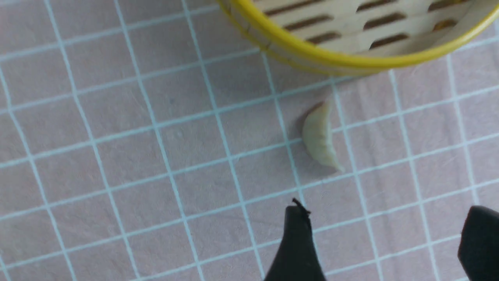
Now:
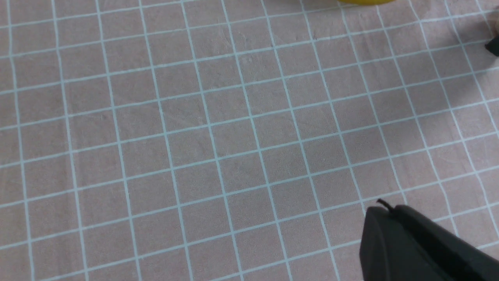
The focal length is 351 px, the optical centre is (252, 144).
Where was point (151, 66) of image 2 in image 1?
[28, 155]
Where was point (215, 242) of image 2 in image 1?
out of view
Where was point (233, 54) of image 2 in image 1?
[151, 124]
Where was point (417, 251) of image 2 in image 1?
on the gripper
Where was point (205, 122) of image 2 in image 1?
[118, 232]
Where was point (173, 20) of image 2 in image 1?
[50, 75]
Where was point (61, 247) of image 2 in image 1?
out of view
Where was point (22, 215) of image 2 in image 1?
out of view
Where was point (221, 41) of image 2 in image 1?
[131, 105]
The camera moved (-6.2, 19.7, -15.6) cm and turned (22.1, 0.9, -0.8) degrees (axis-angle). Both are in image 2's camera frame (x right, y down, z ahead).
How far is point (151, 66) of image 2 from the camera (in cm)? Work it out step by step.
Same point in image 1: (28, 155)
Lens distortion: small
With the camera's turn undone = (28, 155) rotated by (-22.1, -0.9, 0.8) degrees = (-2, 297)
Shift in y = 297 - 66 = 231 px
Pixels from centre = 297 - 144 = 153 px
Depth = (focal length * move down - pixels from centre * move ahead) / shift = (351 * 19.7 - 153 * (-15.6)) / 231 = (6914.7 - (-2386.8)) / 231 = 9301.5 / 231 = 40.3 cm
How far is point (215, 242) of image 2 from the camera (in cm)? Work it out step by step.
Same point in image 1: out of view, so can't triangulate
Estimated depth: about 36.2 cm
